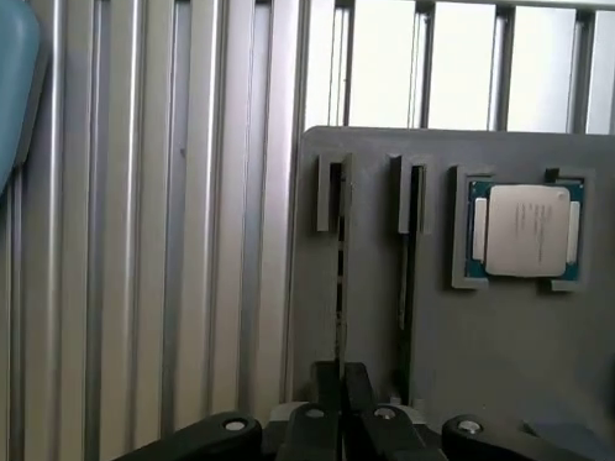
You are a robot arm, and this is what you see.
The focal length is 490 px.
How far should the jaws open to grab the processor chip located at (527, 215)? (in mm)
That'd be about 38 millimeters.
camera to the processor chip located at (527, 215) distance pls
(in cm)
Roughly 22.1 centimeters from the viewpoint.
